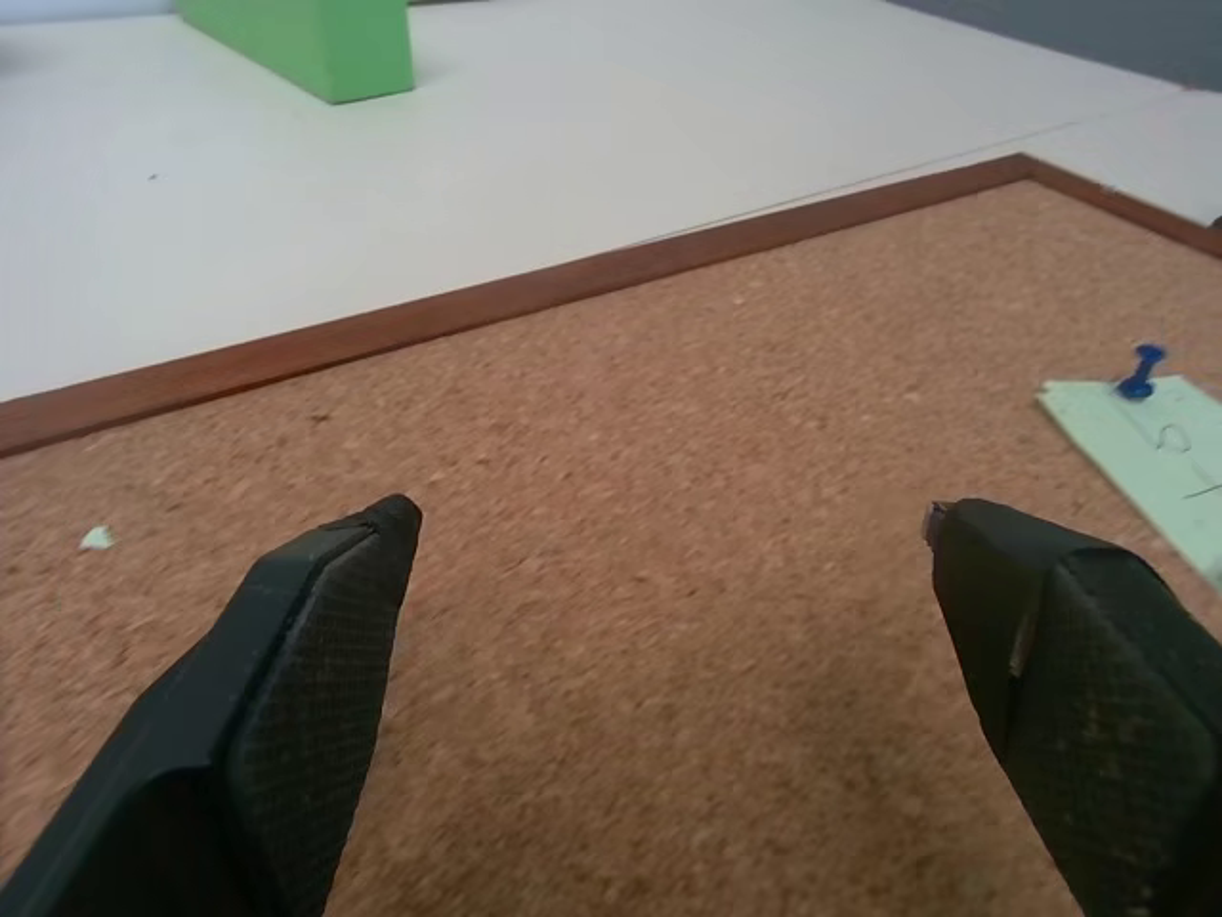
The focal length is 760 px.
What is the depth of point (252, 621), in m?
0.07
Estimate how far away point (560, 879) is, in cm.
10.2
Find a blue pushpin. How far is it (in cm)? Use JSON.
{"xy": [1140, 369], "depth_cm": 18.8}
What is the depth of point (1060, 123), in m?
0.39
